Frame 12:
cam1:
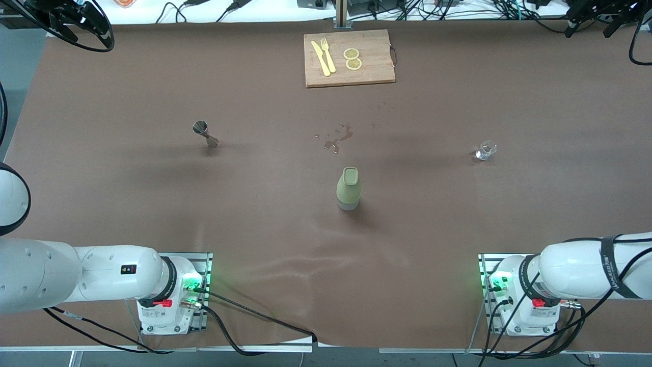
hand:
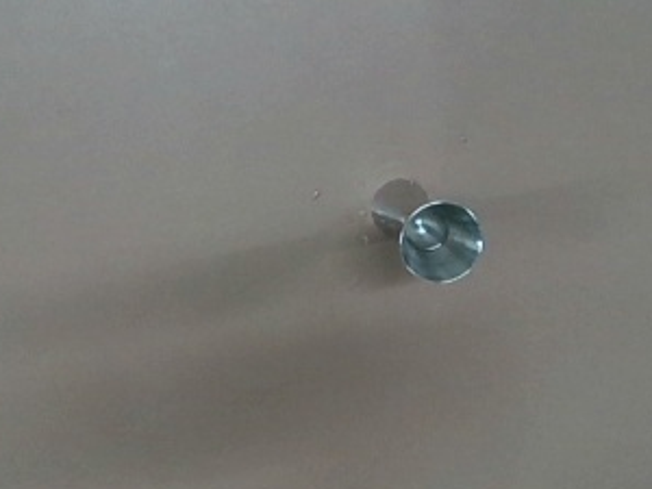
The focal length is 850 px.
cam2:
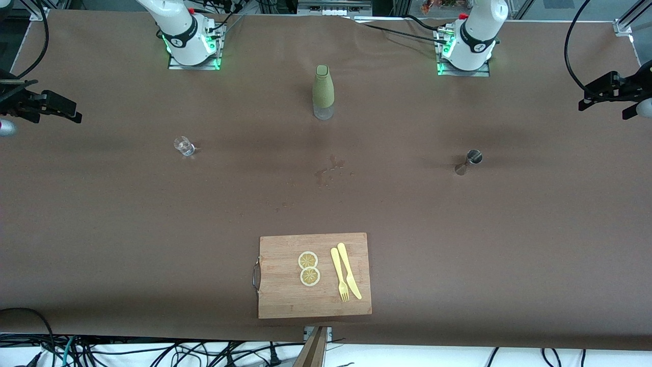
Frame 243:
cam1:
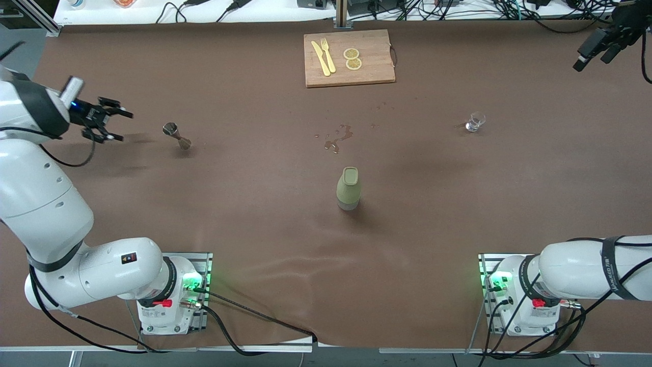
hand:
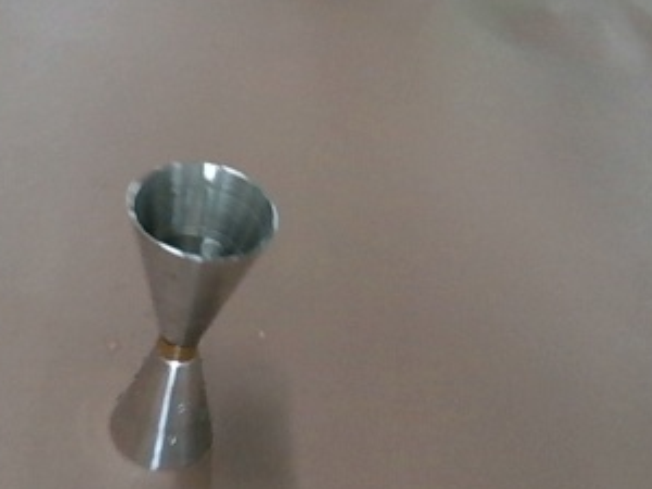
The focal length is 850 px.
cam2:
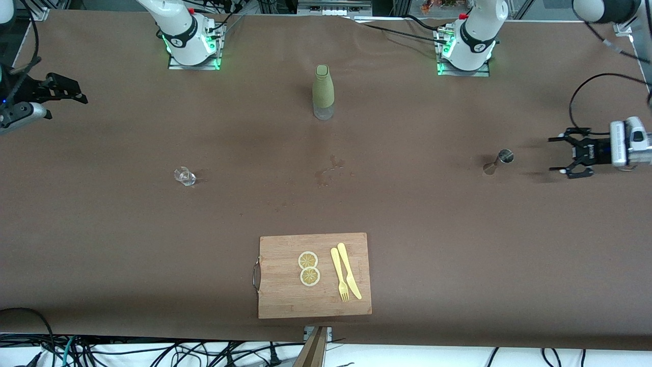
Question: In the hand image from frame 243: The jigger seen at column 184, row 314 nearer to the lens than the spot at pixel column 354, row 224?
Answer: yes

